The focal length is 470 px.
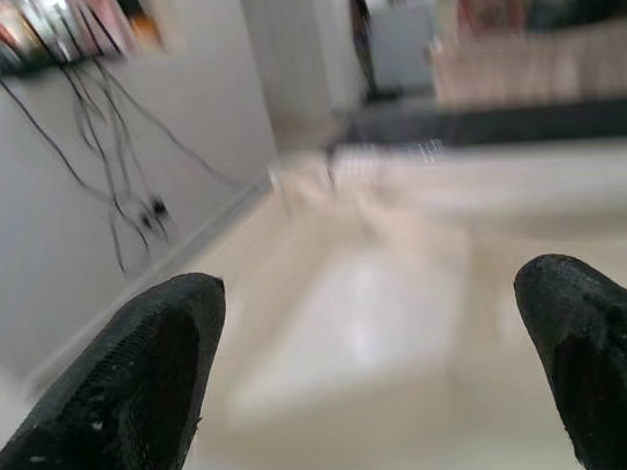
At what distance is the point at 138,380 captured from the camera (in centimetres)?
6.7

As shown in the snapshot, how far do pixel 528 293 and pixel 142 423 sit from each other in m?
0.075

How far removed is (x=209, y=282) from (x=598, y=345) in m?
0.071

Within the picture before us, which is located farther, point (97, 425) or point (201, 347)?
point (201, 347)

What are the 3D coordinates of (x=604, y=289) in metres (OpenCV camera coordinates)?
(0.048, 0.009, 0.074)

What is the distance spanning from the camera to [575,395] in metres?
0.074

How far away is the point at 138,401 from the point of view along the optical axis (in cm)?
6.6

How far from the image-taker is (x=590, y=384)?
0.070 meters

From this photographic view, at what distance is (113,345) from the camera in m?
0.071

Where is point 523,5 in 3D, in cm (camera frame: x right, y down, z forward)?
(44.9, -48.9, 96.2)

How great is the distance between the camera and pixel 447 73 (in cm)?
105.3

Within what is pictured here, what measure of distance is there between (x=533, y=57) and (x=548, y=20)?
75 mm

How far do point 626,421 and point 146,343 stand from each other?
2.75 inches

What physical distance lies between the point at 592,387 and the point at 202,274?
0.244 ft

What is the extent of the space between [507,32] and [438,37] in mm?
168

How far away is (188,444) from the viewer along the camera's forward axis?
0.083m

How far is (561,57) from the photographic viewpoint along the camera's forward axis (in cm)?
95.6

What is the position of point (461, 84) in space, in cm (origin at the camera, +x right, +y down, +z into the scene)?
(34.4, -34.5, 105.3)

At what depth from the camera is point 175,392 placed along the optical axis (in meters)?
0.076
